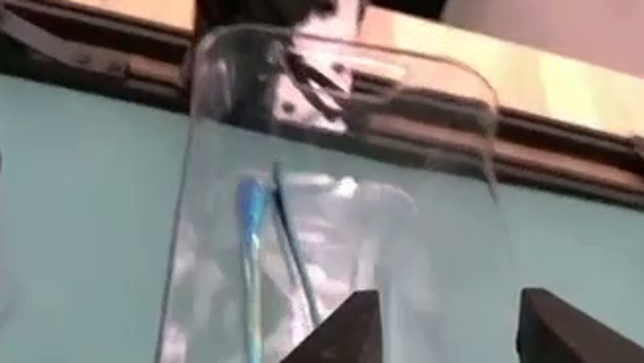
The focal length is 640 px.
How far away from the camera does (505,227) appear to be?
0.45m

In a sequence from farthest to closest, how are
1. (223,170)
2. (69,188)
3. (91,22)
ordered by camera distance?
(91,22) → (223,170) → (69,188)

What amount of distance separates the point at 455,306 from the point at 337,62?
0.666 feet

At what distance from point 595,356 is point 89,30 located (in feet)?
1.55

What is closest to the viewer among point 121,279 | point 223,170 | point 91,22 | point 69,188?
point 121,279

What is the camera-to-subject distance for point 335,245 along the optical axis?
0.41 metres

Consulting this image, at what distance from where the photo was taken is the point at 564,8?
2301 millimetres

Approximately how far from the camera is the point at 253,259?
393 mm

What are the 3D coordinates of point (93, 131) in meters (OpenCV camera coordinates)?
(-0.147, -0.032, 0.436)

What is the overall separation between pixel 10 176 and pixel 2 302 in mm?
87

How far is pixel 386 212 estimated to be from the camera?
43.6cm

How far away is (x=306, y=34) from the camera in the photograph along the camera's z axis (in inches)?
19.56

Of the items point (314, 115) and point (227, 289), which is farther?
point (314, 115)

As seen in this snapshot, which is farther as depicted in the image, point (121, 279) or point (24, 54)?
point (24, 54)

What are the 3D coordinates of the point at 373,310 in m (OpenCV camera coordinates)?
(0.008, 0.019, 0.095)

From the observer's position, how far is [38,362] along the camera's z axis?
1.087 feet

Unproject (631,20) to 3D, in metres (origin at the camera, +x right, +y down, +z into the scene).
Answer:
(1.156, -0.599, 2.335)

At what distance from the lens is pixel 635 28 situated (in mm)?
2306

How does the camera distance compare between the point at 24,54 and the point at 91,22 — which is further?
the point at 91,22

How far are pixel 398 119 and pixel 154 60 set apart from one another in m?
0.18

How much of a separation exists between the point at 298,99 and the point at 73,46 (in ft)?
0.55

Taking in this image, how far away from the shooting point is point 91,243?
15.03 inches

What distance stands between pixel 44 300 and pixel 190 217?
95 mm
